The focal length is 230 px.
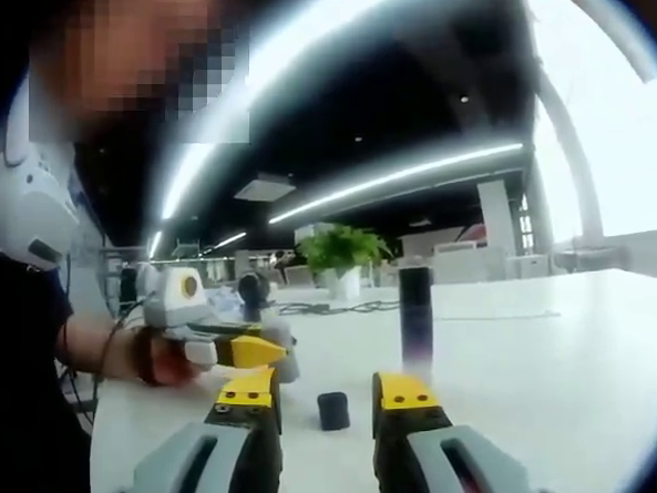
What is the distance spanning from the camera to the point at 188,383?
0.224 meters

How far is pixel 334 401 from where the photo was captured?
0.150 meters

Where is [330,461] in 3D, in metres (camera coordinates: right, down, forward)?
(0.000, 0.137, 0.103)

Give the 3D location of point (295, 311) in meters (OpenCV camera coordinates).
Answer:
(-0.109, 0.212, 0.744)

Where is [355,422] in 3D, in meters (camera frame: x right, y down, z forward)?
(0.020, 0.140, 0.149)

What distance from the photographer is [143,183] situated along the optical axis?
3.103m

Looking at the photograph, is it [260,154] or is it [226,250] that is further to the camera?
[226,250]

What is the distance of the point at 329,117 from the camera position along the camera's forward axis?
8.807 feet

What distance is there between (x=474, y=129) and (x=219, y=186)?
4477mm

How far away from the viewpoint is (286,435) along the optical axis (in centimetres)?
13.6

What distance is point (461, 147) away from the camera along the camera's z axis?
126.47 inches

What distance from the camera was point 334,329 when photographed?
0.491 metres

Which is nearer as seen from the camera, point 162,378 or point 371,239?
point 162,378

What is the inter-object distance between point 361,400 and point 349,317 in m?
0.417

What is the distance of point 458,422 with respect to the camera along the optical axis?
11.6 centimetres

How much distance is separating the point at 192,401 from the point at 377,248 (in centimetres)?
87.8

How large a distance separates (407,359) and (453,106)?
321.6 centimetres

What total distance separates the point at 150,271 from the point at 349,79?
102.09 inches

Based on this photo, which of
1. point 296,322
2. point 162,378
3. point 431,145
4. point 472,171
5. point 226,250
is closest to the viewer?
point 162,378

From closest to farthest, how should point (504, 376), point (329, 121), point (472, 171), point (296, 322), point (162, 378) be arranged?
point (504, 376) < point (162, 378) < point (296, 322) < point (329, 121) < point (472, 171)

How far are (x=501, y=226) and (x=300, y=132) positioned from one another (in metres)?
4.426

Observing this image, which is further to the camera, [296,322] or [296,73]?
[296,73]

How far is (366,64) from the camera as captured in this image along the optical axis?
1.809 meters
